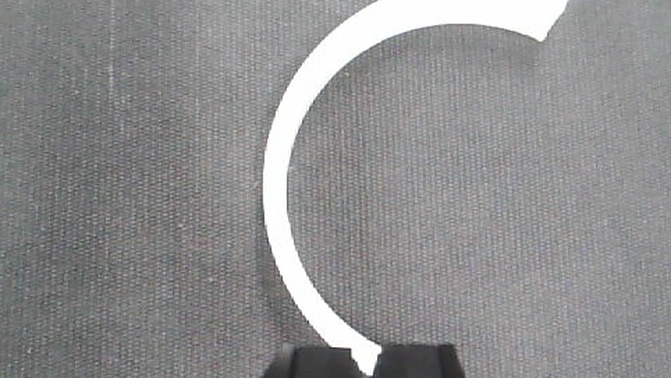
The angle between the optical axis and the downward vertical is 10°.
